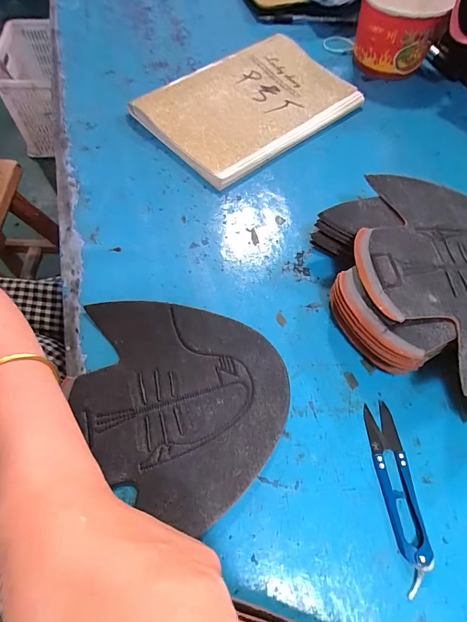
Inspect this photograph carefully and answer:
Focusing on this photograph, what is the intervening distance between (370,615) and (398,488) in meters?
0.08

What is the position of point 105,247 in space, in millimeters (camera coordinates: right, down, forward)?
(-126, -63, 354)

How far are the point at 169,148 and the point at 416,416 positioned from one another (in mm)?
385

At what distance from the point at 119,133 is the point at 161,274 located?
0.24 metres

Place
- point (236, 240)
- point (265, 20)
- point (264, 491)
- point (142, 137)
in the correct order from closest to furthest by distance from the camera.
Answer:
point (264, 491), point (236, 240), point (142, 137), point (265, 20)

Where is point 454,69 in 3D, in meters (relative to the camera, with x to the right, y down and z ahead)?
(0.299, -0.327, 0.484)

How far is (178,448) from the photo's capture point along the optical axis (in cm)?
26.3

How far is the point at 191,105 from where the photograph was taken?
444 mm

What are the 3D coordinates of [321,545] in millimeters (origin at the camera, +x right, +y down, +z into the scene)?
(59, 157, 239)

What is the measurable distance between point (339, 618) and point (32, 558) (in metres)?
0.19

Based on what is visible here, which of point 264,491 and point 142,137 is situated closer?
point 264,491

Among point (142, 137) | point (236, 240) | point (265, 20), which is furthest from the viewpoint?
point (265, 20)

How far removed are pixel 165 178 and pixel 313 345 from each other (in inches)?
9.88

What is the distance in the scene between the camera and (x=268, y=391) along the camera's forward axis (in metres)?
0.28

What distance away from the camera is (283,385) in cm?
28.8

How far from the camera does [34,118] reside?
5.140 ft

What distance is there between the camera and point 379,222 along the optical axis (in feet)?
1.01

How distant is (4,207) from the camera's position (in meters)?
0.82

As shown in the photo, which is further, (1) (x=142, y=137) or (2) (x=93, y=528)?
(1) (x=142, y=137)

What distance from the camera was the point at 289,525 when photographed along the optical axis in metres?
0.24

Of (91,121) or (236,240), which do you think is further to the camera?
(91,121)

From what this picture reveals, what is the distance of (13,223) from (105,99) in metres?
1.16

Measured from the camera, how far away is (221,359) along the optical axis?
295 millimetres
